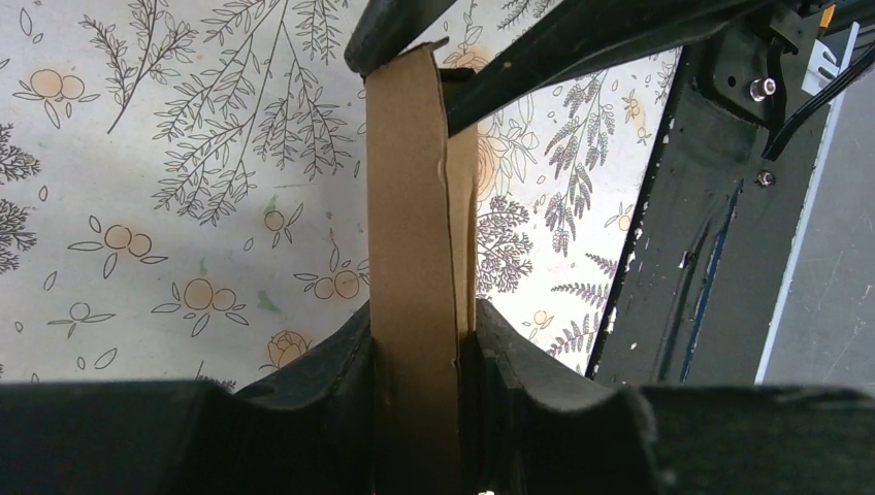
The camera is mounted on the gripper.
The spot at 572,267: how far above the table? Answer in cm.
0.0 centimeters.
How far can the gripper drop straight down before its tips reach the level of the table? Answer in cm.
6.2 centimeters.
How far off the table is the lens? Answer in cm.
20.4 centimeters.
